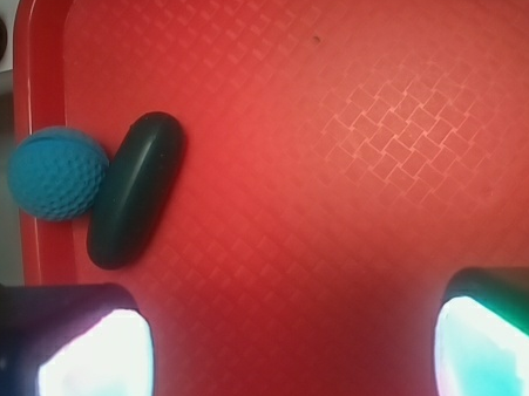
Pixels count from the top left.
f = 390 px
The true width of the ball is four centimetres.
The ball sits sixteen centimetres from the camera.
